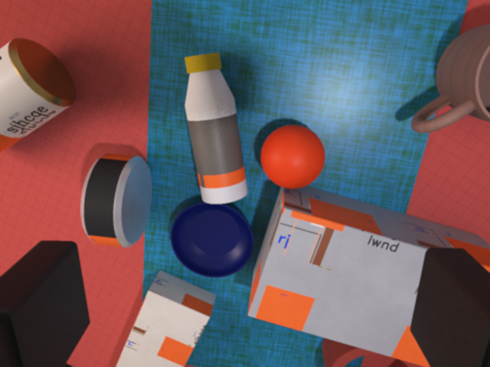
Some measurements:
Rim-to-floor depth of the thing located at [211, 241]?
1.9cm

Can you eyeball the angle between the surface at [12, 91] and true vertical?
78 deg

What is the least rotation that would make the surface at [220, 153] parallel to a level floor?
16 deg

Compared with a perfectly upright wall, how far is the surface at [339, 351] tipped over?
0 deg

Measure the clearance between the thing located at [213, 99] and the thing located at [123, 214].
4.8cm

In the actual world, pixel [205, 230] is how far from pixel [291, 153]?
13.8cm

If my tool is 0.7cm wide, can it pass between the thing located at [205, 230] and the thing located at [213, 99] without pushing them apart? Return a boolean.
false

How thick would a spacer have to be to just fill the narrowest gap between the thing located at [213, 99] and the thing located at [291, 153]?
1.7cm

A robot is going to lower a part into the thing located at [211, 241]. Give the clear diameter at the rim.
8.1cm

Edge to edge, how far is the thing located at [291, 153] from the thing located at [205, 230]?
4.8cm

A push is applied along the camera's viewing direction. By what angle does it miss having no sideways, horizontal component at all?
20 deg

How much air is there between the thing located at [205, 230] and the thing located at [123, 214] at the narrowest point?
2.6cm

